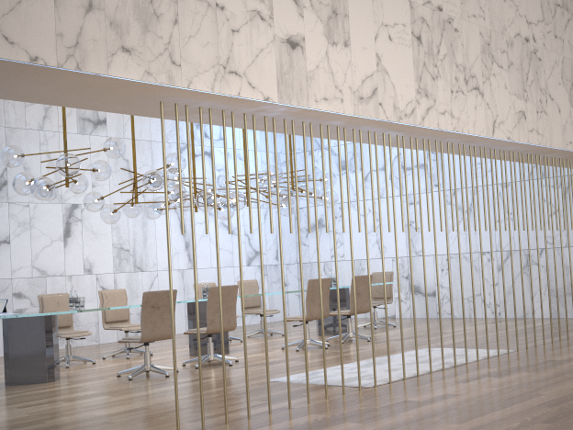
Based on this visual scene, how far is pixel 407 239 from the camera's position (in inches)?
649

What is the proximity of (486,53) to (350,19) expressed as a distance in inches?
97.4

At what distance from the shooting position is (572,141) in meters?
10.8

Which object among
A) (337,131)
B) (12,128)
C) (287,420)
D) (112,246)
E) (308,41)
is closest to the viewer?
(287,420)

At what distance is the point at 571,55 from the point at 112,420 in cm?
778

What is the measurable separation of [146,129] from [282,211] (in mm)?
4293

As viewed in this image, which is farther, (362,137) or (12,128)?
(12,128)

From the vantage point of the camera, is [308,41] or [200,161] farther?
[200,161]

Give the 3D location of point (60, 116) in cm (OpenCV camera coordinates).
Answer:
(-395, -172, 1431)

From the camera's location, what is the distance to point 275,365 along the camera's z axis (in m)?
9.85

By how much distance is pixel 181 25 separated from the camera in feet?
19.3

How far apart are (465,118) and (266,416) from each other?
4.07 m

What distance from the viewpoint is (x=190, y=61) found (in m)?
5.92

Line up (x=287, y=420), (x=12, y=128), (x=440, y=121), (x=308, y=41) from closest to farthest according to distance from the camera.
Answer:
(x=287, y=420)
(x=308, y=41)
(x=440, y=121)
(x=12, y=128)

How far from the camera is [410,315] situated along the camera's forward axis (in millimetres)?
16417

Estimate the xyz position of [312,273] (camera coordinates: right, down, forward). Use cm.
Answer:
(59, 131, 1819)

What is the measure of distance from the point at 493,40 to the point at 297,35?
3.44 m

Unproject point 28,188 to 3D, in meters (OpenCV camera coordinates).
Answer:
(-3.06, -0.31, 9.73)

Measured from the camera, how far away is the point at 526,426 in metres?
5.50

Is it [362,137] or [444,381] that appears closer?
[444,381]

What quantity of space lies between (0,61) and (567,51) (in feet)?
26.9

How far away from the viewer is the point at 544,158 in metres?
10.7

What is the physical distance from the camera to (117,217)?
11.4 m
